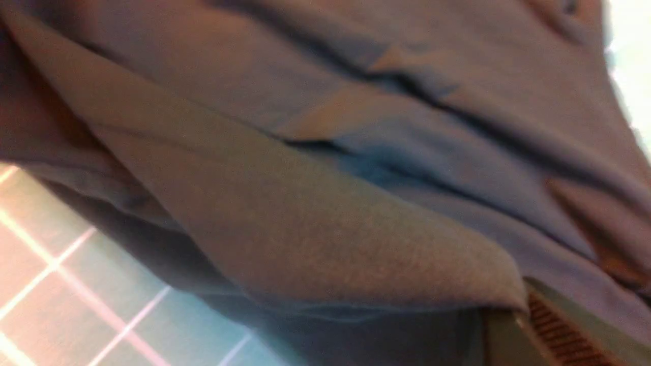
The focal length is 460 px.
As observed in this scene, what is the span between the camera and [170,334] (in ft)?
0.761

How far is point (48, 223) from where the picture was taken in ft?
0.745

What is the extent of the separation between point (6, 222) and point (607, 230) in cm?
31.2

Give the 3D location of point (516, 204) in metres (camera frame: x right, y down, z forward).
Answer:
(0.099, 0.007, 0.253)

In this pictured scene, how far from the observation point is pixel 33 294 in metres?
0.223

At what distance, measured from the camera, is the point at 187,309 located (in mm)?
235

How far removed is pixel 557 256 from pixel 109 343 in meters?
0.234

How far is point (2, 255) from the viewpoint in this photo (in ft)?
0.731

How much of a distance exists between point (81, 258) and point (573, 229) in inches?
10.24

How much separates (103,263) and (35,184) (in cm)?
5.1

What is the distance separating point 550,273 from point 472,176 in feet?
0.219

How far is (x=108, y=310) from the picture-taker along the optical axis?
0.748 ft

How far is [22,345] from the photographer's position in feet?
0.725

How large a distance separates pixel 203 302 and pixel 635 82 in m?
0.308

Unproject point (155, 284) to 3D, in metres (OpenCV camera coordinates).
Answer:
(-0.090, 0.047, 0.233)

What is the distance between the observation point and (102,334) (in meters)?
0.226

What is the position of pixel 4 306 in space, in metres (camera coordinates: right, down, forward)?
(-0.159, 0.055, 0.221)

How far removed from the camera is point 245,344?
0.782ft
